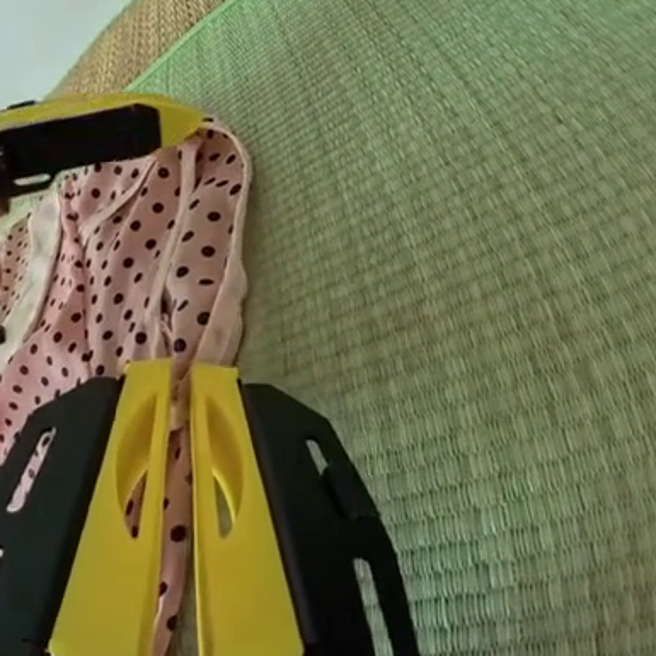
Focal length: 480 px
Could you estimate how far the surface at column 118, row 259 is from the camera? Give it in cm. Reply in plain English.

The distance between the lens and the surface at column 118, row 259 is 29 centimeters.

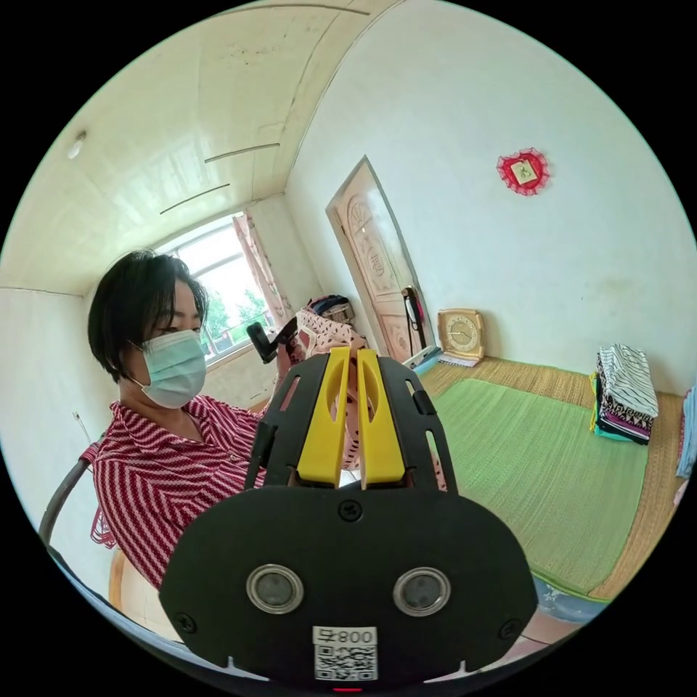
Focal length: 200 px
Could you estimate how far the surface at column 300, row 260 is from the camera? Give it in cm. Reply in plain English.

The distance between the lens and the surface at column 300, row 260 is 299 centimeters.

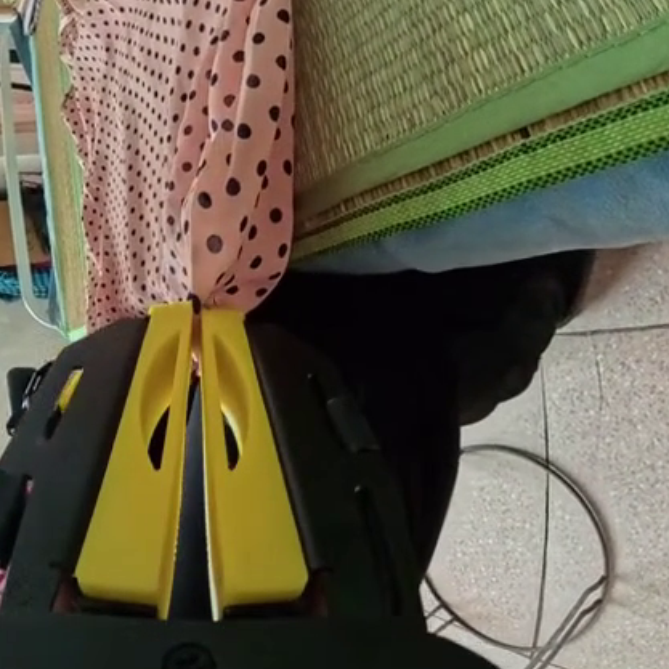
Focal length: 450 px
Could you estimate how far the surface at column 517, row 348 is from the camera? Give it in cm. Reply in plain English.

The distance between the lens and the surface at column 517, row 348 is 39 centimeters.

